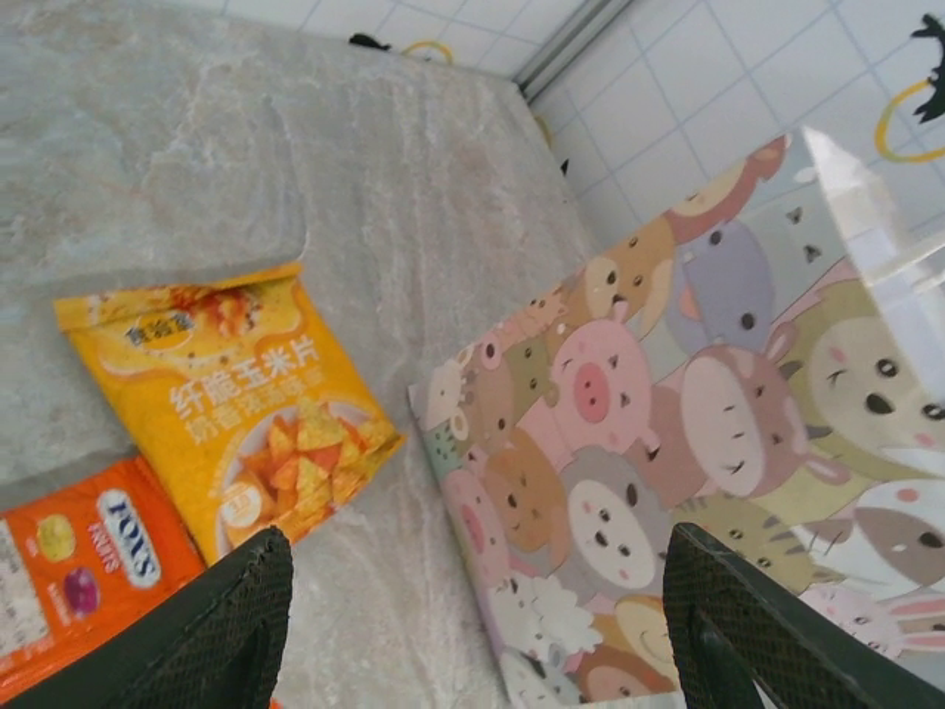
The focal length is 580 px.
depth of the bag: 0.214 m
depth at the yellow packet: 0.292 m
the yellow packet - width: 0.123 m
